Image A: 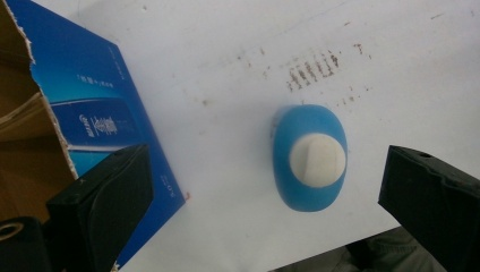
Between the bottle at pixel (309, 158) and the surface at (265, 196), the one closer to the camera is the bottle at pixel (309, 158).
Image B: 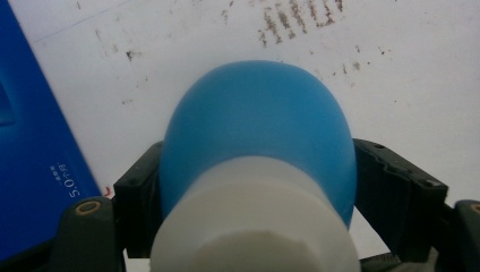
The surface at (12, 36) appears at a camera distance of 0.205 meters.
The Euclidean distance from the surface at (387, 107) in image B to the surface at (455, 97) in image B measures 0.056 meters.
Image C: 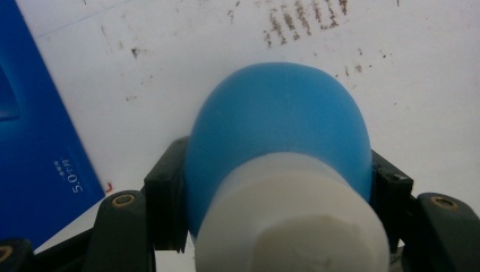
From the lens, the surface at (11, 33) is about 0.198 meters away.
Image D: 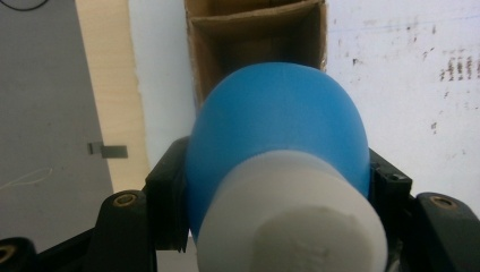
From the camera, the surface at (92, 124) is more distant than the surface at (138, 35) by 0.709 meters.
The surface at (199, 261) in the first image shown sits 0.363 meters from the camera.
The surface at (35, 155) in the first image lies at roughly 0.266 meters from the camera.
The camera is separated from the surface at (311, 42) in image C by 0.208 meters.
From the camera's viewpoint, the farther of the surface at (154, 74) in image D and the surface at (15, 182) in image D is the surface at (15, 182) in image D.
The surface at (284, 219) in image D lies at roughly 0.050 meters from the camera.
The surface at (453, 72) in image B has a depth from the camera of 0.202 meters.
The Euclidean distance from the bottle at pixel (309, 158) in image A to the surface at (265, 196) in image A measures 0.214 meters.
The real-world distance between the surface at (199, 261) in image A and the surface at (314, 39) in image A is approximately 0.353 meters.
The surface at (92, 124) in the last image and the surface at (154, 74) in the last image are 0.869 meters apart.
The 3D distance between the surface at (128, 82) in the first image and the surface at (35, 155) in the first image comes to 0.137 meters.
